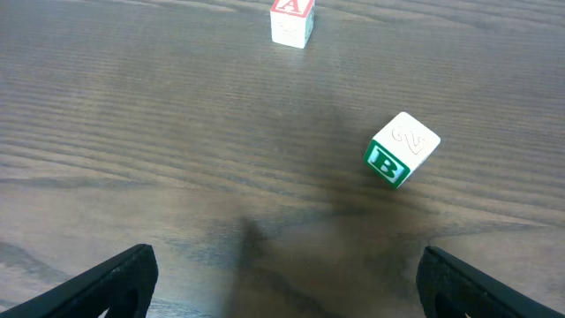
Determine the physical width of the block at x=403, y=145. Around 4.2 centimetres, I'd say.
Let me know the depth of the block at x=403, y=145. Estimated at 17.1 centimetres.
